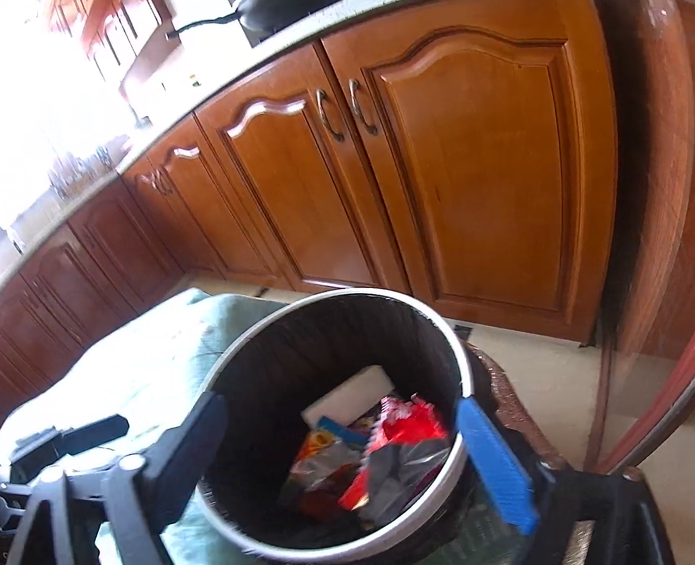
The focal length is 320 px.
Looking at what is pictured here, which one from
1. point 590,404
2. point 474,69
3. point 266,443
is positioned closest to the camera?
point 266,443

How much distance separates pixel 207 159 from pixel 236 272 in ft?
1.762

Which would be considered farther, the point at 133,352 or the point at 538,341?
the point at 538,341

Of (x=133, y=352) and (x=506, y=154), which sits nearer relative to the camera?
(x=133, y=352)

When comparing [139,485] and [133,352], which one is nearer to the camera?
[139,485]

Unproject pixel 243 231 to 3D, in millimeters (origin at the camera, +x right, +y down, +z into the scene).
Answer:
(-346, -175, 1034)

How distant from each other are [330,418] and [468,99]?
1.560 feet

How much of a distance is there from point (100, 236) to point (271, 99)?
123.9 cm

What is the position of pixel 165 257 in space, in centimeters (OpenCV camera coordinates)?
(-97.4, -15.0, 153.5)

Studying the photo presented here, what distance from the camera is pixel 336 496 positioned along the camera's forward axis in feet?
0.677

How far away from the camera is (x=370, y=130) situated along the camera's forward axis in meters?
0.541

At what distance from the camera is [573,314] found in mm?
566

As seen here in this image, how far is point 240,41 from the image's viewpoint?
80.8cm

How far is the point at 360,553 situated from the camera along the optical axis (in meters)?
0.117

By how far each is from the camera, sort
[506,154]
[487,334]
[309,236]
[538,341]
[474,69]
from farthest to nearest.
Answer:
[309,236]
[487,334]
[538,341]
[506,154]
[474,69]

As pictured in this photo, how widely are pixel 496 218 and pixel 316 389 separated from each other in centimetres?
44.7

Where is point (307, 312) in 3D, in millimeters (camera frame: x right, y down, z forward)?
(-34, 25, 274)

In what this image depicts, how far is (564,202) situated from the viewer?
1.441 feet

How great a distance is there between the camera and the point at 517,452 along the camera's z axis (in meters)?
0.075

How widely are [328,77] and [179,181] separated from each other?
770 millimetres

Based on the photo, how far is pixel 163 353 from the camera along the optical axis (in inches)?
13.38

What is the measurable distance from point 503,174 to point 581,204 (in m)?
0.144

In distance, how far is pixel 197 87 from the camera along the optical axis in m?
1.284
